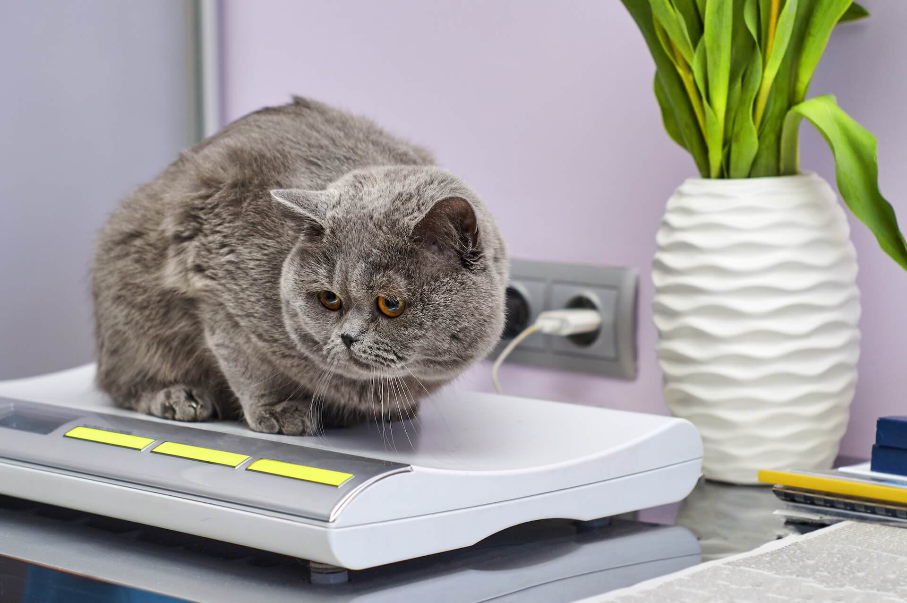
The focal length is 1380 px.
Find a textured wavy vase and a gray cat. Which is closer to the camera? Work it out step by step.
Textured wavy vase: at (758, 321), depth: about 85.9 cm
Gray cat: at (295, 276), depth: about 77.5 cm
Depths: 77.5 < 85.9
Answer: gray cat
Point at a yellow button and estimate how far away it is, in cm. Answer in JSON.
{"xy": [299, 471], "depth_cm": 69.6}
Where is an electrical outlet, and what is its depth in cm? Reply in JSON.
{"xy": [578, 294], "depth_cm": 106.8}
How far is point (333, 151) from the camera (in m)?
0.862
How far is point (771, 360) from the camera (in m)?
0.858
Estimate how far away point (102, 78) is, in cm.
121.4
